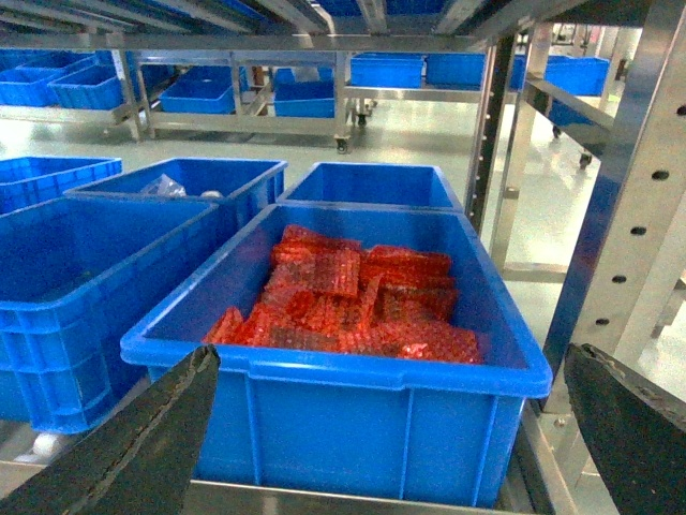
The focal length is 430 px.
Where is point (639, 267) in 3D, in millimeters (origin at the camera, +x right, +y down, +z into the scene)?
(263, 1, 387)

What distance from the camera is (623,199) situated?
0.359 meters

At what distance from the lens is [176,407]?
0.078 metres

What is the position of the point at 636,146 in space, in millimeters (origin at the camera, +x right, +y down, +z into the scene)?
(228, -96, 339)

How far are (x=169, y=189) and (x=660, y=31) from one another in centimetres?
97.6

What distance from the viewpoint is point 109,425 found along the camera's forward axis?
0.073m

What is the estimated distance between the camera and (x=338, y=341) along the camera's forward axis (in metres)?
0.511

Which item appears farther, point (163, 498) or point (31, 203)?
point (31, 203)

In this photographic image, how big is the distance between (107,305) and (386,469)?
0.342 m

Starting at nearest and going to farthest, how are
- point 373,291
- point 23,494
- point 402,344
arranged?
point 23,494
point 402,344
point 373,291

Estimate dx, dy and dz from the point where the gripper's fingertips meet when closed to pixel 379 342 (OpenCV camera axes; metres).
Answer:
(0.026, 0.065, 0.397)

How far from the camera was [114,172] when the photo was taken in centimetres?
124.4

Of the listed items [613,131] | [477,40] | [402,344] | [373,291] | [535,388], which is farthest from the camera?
[477,40]

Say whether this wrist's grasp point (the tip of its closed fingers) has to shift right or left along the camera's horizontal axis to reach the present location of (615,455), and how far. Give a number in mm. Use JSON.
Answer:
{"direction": "right", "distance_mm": 44}

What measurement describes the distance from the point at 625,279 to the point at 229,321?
0.420 metres

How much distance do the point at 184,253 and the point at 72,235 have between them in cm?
34.0

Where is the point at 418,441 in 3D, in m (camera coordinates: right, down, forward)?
(0.059, 0.148, 0.364)

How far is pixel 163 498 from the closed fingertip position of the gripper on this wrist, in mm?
52

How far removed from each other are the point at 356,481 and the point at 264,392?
0.126 m

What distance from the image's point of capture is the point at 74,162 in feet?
4.216

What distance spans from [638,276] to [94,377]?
0.560 meters

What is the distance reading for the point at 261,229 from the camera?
26.79 inches

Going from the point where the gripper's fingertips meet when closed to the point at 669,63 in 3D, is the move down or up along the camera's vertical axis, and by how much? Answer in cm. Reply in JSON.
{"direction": "up", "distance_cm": 16.8}

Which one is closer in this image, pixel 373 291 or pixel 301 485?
pixel 301 485

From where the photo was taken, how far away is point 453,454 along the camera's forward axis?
1.202ft

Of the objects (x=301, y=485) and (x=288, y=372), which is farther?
(x=301, y=485)

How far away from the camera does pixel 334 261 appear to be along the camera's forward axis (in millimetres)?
692
